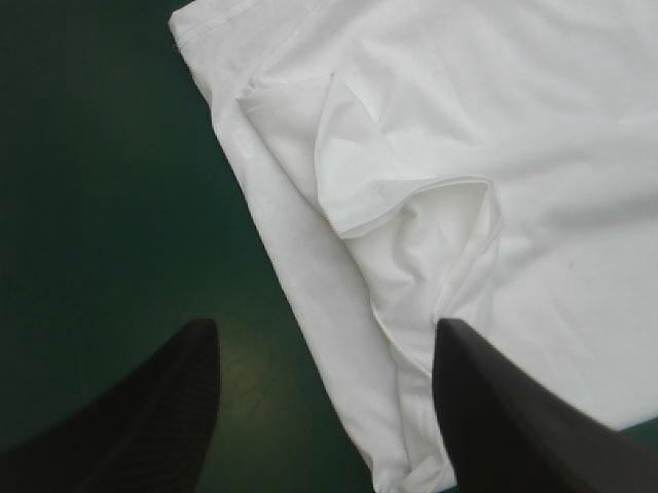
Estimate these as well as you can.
### I'd like the distance from the camera to the surface at (656, 186). Use a full sentence.
Seen from the camera, the surface at (656, 186) lies at a depth of 27.7 centimeters.

### How far is the surface at (374, 116) from me, looking through this camera? Use a full sentence.
From where the picture was taken, the surface at (374, 116) is about 30.7 centimeters away.

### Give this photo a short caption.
White cloth partly folded on a dark green surface

### If you stretched a string from the surface at (374, 116) straight to the surface at (305, 72), how long would it be? Use a full sentence.
The distance separating the surface at (374, 116) and the surface at (305, 72) is roughly 5.2 centimeters.

### What distance is the spot seen at (411, 237) from the camera at? Use a full sentence.
Measured from the camera, the spot seen at (411, 237) is 27.9 centimeters away.

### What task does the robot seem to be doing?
Folding a piece of clothing

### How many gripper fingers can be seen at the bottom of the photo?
There are two gripper fingers.

